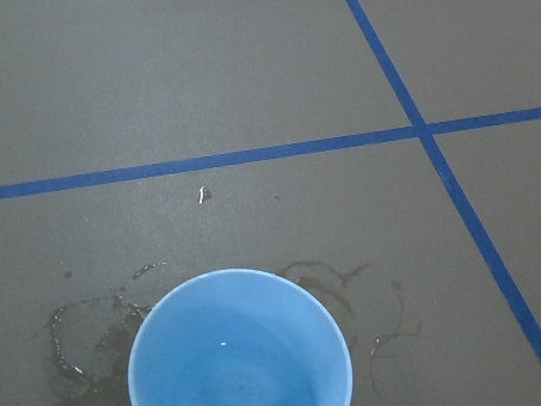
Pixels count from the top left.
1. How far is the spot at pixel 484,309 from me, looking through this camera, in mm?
303 mm.
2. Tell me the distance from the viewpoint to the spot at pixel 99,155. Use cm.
34.7 cm.
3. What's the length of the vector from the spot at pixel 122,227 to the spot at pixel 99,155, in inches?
2.3 in.
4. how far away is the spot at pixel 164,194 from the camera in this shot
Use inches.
13.1 in.
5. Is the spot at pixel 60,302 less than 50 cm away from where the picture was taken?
Yes.
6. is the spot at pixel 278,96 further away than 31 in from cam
No.
